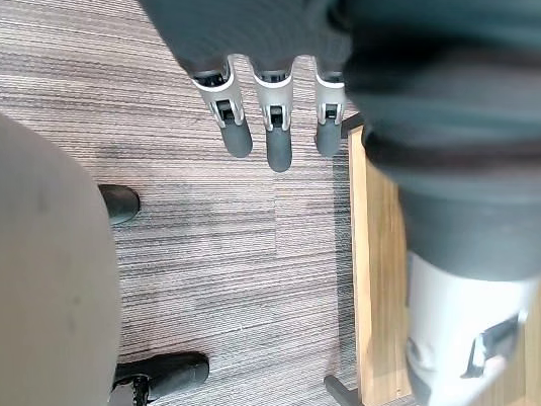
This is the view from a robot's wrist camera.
- the surface at 252,364 distance from viewpoint: 53.5 centimetres
- depth to the surface at 401,16: 4.0 centimetres
- camera range to the surface at 201,372: 49.2 centimetres
- the surface at 219,23 distance to camera: 7.4 centimetres
- the surface at 74,138 observed depth: 44.7 centimetres
- the surface at 222,172 z distance from camera: 51.2 centimetres
- spatial distance the surface at 252,364 to the surface at 74,138: 45.5 centimetres
